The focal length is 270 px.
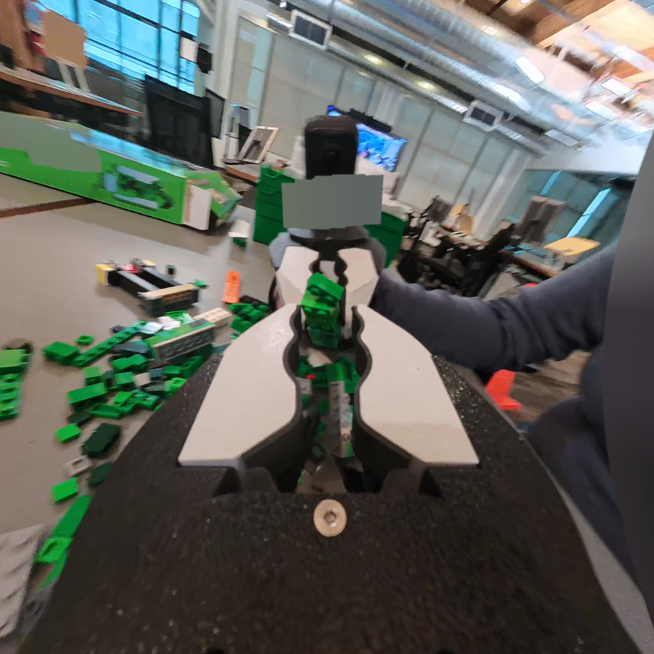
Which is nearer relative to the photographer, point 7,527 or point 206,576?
point 206,576

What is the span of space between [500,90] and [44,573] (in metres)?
6.219

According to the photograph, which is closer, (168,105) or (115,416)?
(115,416)

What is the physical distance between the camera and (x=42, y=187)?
41.1cm

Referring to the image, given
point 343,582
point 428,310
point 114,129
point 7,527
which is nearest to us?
point 343,582

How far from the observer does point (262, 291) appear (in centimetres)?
36.3

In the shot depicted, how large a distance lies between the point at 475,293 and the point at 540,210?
940 mm

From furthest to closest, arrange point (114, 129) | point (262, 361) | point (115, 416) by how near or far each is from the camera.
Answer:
point (114, 129) > point (115, 416) > point (262, 361)

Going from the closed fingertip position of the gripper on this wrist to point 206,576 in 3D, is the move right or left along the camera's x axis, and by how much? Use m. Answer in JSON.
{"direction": "left", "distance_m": 0.019}

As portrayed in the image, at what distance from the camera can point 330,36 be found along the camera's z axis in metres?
4.839

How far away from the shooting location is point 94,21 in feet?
14.015

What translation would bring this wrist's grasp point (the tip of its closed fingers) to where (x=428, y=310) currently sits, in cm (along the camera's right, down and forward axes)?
(12.9, -1.1, 20.6)

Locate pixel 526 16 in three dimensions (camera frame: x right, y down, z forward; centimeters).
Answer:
(265.6, -413.9, 365.4)

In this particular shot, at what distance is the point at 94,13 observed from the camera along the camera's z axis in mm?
4238

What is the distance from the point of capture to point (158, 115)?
170.7cm

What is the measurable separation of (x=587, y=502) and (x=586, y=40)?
19.108 feet

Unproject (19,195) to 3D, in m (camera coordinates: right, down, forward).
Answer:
(-0.407, -0.174, 0.363)

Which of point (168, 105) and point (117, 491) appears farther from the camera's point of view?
point (168, 105)

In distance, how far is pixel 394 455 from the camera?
6.6cm

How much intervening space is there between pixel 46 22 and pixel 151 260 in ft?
8.325

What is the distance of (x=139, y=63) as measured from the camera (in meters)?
4.594

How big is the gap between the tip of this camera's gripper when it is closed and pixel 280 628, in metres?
0.118

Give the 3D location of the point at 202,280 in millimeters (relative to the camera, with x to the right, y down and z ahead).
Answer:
(-149, -56, 328)

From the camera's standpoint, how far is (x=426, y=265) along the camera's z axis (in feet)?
10.348

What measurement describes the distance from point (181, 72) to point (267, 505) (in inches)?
267.34

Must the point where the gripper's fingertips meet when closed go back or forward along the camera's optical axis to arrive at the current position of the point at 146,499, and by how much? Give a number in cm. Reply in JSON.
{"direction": "back", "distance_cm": 8.8}

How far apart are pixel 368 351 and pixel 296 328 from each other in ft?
0.127
